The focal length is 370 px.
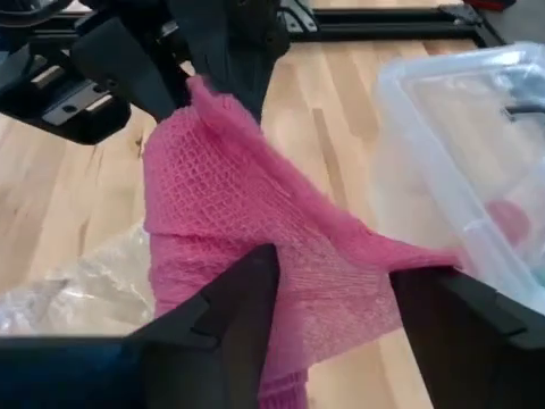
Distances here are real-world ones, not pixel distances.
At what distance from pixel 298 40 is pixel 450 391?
59.9 centimetres

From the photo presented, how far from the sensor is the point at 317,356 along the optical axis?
0.108 m

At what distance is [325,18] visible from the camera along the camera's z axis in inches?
24.16

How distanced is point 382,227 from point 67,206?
13.33 inches

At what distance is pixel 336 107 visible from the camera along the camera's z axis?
50.4 centimetres

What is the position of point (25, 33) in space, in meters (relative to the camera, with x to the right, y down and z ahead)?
(-0.359, -0.250, 0.562)

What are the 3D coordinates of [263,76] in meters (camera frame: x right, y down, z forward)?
(-0.004, -0.058, 0.167)

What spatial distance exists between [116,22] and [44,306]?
11.68 inches

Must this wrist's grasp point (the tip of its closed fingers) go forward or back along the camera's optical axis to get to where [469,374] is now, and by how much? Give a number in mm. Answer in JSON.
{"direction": "back", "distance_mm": 42}

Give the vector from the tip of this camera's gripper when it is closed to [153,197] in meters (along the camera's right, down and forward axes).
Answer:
(-0.058, -0.020, 0.016)

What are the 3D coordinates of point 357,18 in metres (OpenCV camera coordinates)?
(0.146, -0.319, 0.618)

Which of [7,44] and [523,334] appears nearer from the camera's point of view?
[523,334]

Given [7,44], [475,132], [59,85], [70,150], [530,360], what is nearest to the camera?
[530,360]

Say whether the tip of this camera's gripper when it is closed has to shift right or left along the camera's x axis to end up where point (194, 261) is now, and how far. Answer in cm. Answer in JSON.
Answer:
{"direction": "left", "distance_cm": 4.3}

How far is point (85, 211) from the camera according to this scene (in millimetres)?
405

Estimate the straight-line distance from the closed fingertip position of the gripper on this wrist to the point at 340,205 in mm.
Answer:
307

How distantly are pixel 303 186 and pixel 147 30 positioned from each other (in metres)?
0.099

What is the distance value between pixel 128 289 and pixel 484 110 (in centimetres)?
34.6

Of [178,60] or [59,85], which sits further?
[59,85]

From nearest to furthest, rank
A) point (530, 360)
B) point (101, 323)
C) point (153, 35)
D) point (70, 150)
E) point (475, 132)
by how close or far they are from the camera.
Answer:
1. point (530, 360)
2. point (153, 35)
3. point (475, 132)
4. point (101, 323)
5. point (70, 150)

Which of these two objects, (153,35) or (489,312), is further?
(153,35)

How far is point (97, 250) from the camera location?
1.242ft

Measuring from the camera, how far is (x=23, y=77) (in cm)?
17.5

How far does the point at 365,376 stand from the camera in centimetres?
30.4

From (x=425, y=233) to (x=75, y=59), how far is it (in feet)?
1.148

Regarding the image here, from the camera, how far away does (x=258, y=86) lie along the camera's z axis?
6.35 inches

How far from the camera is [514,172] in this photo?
0.802 ft
